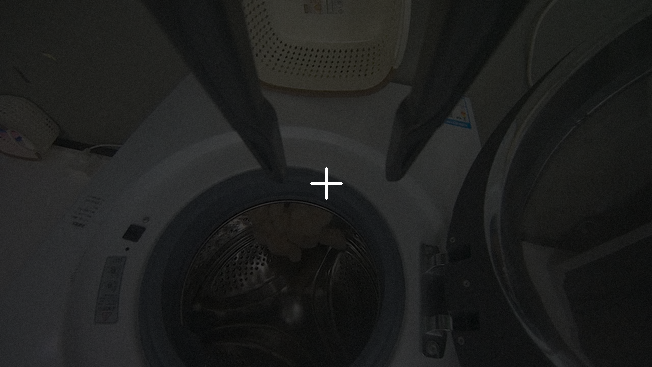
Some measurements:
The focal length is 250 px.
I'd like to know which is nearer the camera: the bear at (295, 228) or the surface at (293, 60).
the surface at (293, 60)
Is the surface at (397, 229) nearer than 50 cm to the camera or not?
yep
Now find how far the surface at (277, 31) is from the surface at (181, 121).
28.4 cm
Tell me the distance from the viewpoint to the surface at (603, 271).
17.6 cm
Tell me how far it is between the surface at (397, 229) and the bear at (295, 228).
30.6 cm
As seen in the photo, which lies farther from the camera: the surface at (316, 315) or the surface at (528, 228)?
the surface at (316, 315)
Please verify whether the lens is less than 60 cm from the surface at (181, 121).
yep
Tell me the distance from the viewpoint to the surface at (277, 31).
52.6 cm
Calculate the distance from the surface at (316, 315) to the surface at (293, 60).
60.9 cm
